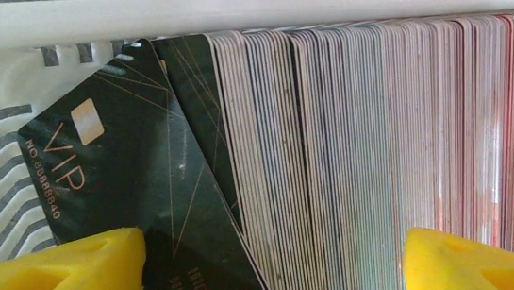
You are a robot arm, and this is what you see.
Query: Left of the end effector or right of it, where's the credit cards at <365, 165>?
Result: It's right for the credit cards at <365, 165>.
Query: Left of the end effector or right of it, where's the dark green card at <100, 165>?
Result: It's left for the dark green card at <100, 165>.
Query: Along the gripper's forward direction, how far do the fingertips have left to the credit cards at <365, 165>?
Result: Roughly 0.008 metres ahead of the tips.
